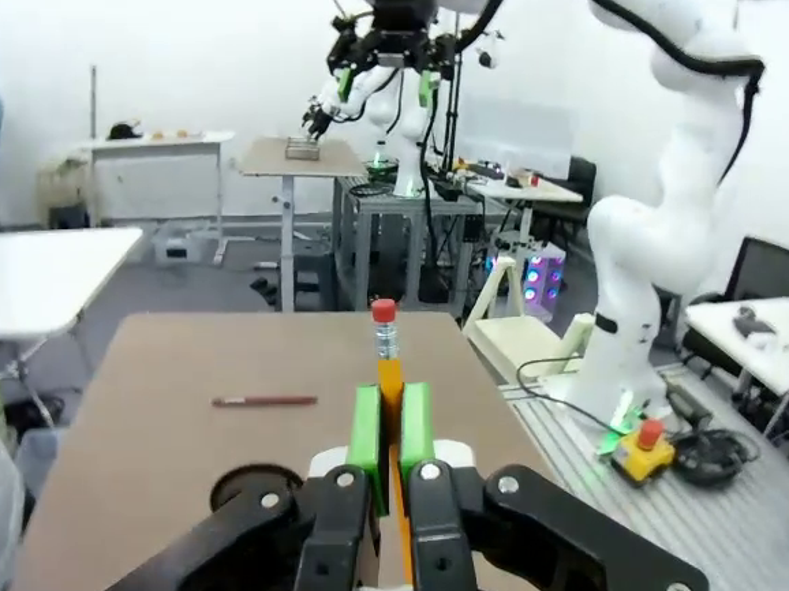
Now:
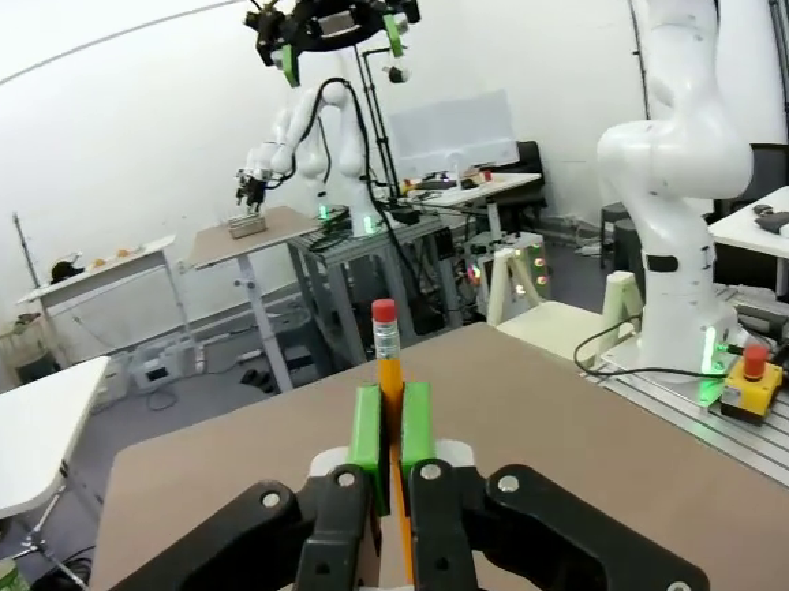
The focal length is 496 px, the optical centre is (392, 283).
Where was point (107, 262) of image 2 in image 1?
[165, 137]
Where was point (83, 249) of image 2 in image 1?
[146, 118]
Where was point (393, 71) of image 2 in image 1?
[484, 56]
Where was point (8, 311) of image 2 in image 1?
[58, 152]
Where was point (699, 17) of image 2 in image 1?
[719, 132]
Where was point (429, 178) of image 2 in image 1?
[482, 163]
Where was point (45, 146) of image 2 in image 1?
[141, 14]
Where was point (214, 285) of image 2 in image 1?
[256, 191]
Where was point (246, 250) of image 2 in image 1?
[293, 173]
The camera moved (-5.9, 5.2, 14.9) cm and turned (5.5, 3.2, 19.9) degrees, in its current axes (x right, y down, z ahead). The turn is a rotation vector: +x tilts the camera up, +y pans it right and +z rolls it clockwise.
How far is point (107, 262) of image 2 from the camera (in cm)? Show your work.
In image 1: (165, 137)
Lens distortion: too large to triangulate
Depth ≈ 291.4 cm
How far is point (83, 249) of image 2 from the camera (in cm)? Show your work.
In image 1: (146, 118)
Lens distortion: too large to triangulate
Depth ≈ 346.8 cm
